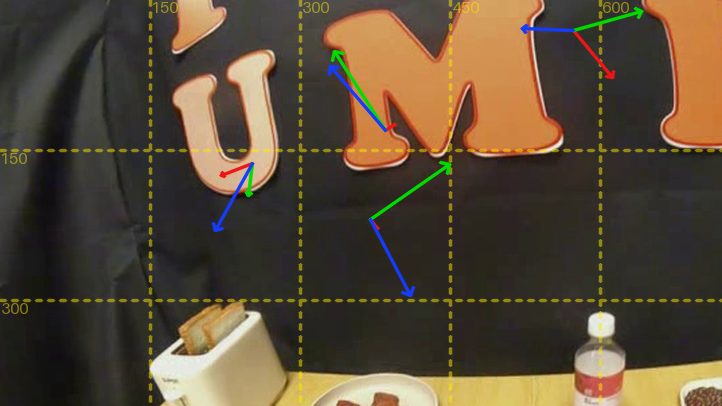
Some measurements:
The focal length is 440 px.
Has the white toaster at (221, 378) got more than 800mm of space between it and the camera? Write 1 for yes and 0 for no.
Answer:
0
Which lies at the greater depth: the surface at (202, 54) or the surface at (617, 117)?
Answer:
the surface at (202, 54)
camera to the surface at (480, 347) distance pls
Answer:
roughly 679mm
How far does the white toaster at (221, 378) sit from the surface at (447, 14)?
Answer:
roughly 685mm
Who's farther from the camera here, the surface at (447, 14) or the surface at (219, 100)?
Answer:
the surface at (219, 100)
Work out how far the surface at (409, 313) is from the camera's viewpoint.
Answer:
roughly 729mm
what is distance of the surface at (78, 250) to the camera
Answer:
roughly 890mm
